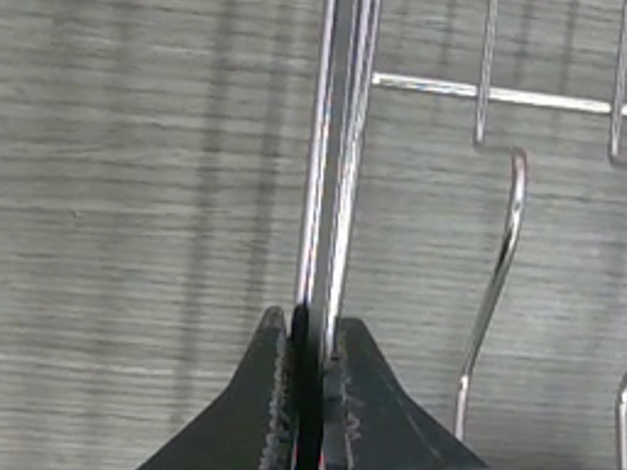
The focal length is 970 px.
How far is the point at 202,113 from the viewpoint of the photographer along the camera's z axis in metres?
0.220

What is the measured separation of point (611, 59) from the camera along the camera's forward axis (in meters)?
0.230

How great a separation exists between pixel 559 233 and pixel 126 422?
0.113 m

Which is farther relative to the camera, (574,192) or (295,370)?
(574,192)

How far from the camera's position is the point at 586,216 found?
0.767ft

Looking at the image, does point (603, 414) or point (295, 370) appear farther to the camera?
point (603, 414)

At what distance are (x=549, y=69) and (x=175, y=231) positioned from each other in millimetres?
97

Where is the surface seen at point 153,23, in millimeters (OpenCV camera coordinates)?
(-36, -48, 217)

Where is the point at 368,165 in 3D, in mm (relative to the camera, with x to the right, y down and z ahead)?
(13, -16, 226)

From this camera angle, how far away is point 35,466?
22.5cm

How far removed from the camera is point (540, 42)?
0.227m

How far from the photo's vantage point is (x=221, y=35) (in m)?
0.219

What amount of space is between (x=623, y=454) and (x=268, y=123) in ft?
0.400

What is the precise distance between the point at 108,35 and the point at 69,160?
0.029m

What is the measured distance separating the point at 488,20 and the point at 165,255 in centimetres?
9.3

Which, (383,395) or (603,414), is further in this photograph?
(603,414)

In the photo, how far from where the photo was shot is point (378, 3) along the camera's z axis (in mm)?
221

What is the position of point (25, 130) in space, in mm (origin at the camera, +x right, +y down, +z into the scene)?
(-64, -23, 216)

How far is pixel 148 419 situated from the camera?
0.744 ft

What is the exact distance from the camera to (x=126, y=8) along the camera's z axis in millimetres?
216

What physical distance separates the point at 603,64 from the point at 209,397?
0.124 m
